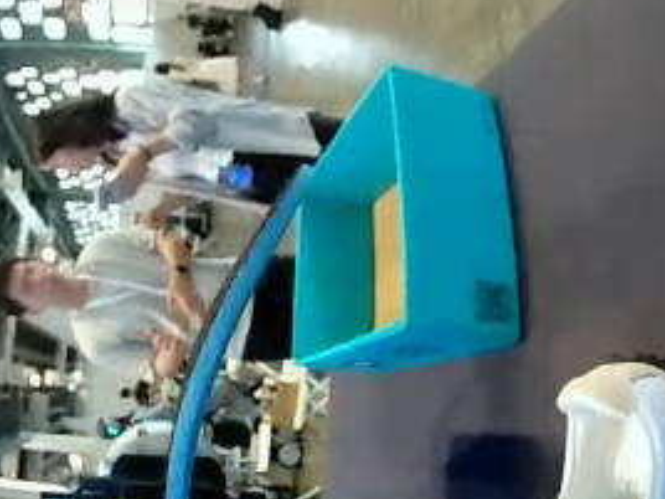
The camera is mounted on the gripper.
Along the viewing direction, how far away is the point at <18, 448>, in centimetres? 605.8
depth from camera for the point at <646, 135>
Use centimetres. 38.2
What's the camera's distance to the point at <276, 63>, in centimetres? 596.5
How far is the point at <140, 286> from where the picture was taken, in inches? 56.3
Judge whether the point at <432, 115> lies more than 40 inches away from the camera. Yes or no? no
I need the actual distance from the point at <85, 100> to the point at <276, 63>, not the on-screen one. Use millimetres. 4925
